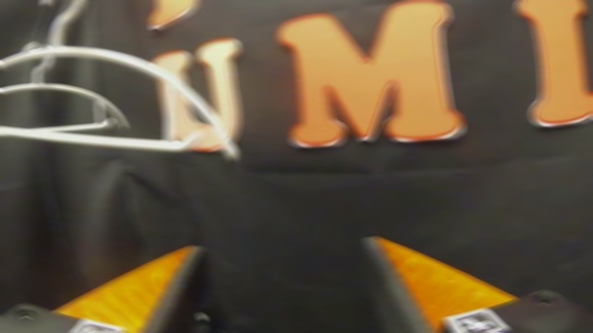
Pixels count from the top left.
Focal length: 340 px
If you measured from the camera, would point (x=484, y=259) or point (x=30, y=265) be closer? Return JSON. {"estimate": "point (x=484, y=259)"}
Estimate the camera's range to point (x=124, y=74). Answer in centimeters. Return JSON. {"estimate_cm": 89.3}
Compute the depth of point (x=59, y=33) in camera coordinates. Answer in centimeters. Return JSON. {"estimate_cm": 23.8}
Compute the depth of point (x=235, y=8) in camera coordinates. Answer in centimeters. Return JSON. {"estimate_cm": 70.3}
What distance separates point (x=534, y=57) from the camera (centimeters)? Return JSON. {"estimate_cm": 48.0}
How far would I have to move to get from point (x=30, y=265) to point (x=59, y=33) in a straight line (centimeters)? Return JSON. {"estimate_cm": 91.3}
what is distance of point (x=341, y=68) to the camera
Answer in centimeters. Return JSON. {"estimate_cm": 64.2}
